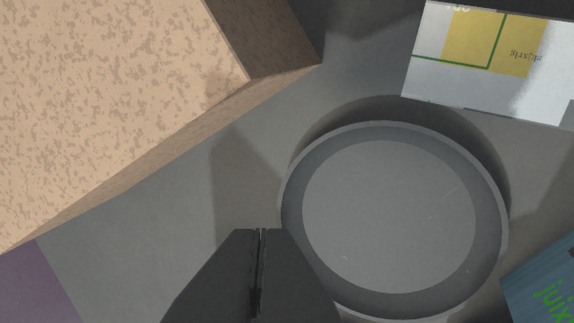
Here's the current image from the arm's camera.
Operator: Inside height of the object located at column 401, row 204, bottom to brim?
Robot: 0.012 metres.
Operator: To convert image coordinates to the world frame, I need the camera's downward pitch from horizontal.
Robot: 64°.
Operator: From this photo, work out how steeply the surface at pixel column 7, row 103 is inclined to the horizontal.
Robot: 0°.
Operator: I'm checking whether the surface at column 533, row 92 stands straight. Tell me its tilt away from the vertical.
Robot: 90°.
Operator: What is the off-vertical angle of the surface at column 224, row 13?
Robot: 0°.
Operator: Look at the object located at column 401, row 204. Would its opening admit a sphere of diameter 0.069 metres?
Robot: Yep.
